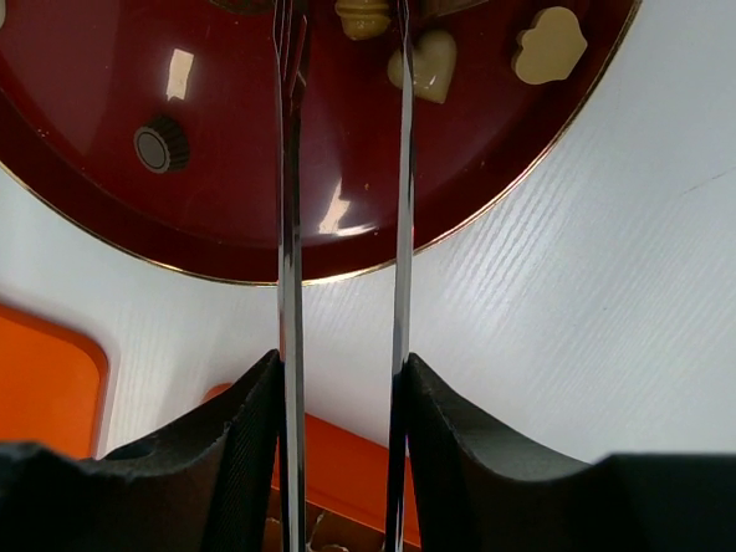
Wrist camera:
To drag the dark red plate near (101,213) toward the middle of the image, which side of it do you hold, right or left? right
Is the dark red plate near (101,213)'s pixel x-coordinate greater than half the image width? no
